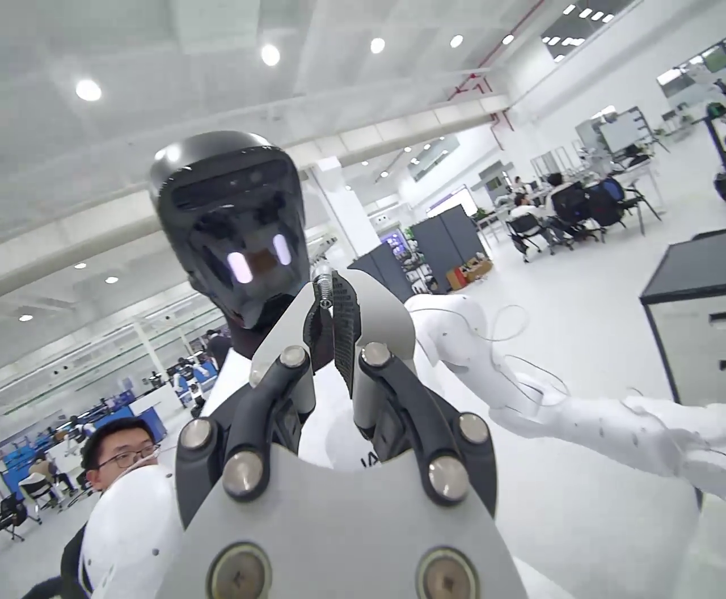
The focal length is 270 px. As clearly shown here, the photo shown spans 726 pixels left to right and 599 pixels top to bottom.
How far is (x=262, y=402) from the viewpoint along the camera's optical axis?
74mm

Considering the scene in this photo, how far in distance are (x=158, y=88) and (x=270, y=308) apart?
187.20 inches

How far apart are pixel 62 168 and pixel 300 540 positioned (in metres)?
5.687

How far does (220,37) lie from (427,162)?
212.14 inches

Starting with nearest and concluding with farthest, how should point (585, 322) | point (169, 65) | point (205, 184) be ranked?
1. point (205, 184)
2. point (585, 322)
3. point (169, 65)

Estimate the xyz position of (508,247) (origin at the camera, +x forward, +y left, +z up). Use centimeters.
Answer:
(517.4, -316.9, 82.1)

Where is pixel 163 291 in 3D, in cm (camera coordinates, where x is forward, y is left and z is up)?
(614.0, 415.4, -5.4)

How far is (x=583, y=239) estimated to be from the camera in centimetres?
352.6

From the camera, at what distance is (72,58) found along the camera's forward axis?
8.588 ft

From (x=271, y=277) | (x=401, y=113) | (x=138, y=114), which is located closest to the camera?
(x=271, y=277)

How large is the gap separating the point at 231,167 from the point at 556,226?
4.074m

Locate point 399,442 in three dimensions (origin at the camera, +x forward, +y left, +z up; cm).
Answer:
(7.6, -1.5, -4.3)

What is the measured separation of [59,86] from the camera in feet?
9.133

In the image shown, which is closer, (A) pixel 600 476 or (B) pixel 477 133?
(A) pixel 600 476

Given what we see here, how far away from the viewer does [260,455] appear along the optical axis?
0.197ft

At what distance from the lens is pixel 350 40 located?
4183mm

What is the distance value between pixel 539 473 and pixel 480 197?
7134 millimetres

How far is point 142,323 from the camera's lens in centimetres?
593.3

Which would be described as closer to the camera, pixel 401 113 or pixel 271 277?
pixel 271 277

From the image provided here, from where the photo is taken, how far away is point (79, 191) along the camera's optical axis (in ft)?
13.561

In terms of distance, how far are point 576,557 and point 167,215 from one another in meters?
1.284

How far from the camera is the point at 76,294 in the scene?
552.0cm

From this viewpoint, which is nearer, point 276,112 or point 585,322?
point 585,322
